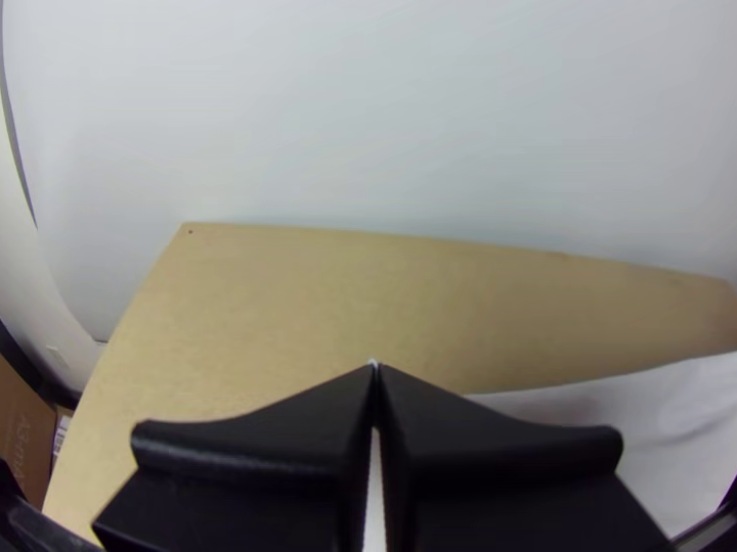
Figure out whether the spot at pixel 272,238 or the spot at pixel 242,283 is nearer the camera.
The spot at pixel 242,283.
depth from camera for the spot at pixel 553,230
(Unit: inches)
20 inches.
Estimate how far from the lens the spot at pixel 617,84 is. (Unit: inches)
14 inches.
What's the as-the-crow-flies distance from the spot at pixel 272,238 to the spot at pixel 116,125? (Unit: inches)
12 inches.
